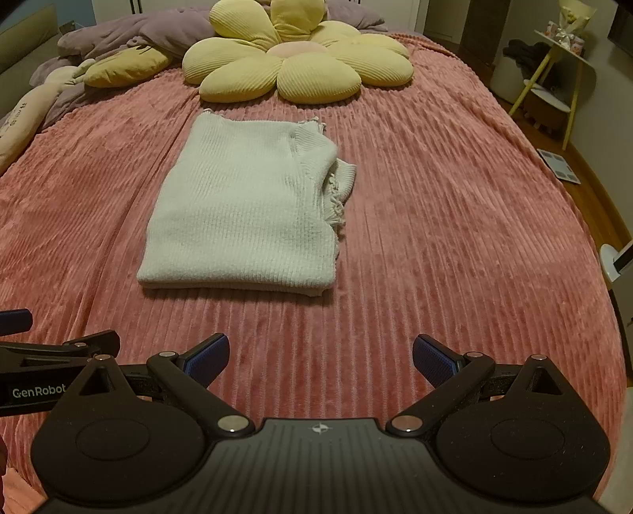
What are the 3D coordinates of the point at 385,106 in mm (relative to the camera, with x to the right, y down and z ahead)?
(108, -272, 438)

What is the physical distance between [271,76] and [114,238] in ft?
1.266

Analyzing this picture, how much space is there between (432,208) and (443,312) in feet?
0.430

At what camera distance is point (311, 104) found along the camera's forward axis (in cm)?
45.0

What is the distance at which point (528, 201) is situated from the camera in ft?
1.116

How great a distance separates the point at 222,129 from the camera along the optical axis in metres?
0.364

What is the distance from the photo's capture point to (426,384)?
0.218 metres

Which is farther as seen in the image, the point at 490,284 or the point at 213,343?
the point at 490,284

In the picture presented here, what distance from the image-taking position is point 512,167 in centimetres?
37.4

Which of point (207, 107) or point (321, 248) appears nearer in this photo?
point (321, 248)

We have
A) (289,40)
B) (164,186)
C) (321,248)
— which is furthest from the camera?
(289,40)

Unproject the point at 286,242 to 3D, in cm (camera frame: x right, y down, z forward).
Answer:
(-3.1, -2.2, 26.0)

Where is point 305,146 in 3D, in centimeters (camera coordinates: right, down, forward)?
(-1.9, -15.2, 34.6)

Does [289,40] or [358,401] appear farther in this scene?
[289,40]

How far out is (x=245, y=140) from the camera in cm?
35.7

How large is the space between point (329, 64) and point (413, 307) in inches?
17.29

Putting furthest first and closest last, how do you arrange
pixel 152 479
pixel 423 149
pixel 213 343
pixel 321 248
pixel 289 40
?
pixel 289 40 > pixel 423 149 > pixel 321 248 > pixel 213 343 > pixel 152 479

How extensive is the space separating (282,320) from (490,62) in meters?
3.255

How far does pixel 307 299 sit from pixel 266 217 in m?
0.085

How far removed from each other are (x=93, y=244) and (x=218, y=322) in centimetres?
22.0

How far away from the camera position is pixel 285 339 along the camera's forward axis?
243mm

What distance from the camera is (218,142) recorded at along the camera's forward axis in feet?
1.144

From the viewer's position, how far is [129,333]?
0.239m
